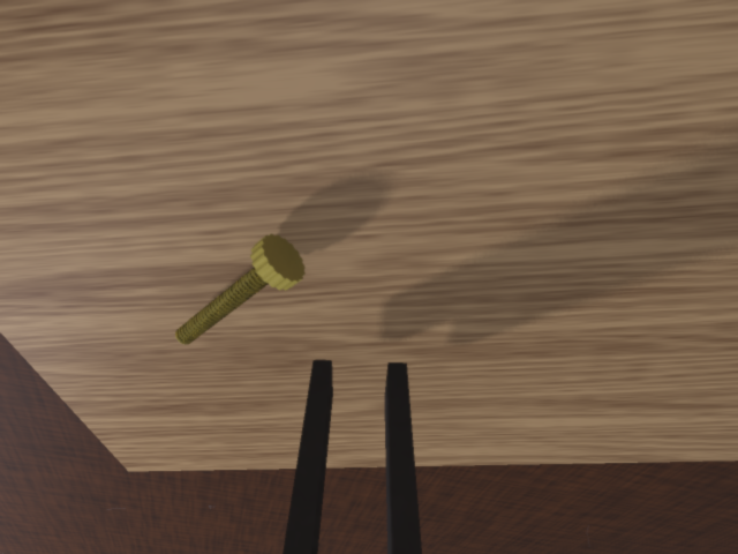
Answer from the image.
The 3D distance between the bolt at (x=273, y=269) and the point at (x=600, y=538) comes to 21.6 cm.
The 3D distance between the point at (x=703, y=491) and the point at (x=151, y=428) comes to 21.5 cm.
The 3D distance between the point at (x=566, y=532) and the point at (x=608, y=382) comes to 11.9 cm.
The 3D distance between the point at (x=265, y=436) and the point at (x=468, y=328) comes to 8.3 cm.
